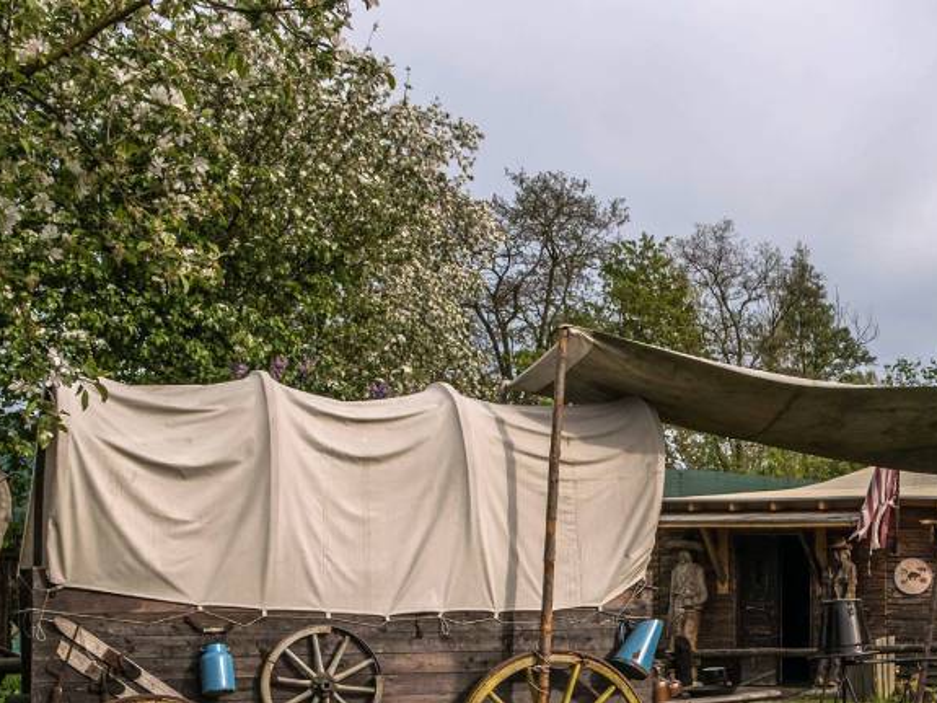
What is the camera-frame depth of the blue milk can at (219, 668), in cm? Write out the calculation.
Edges: (212, 641), (219, 695)
Physical span across the line of sight ~ 29.5 cm
Apparent span = sqrt((219 - 212)**2 + (695 - 641)**2) = 54 px
Focal length ~ 1340 px
Distance from the camera = focal length * physical span / apparent span = 1340 * 29.5 / 54 = 732.0 cm
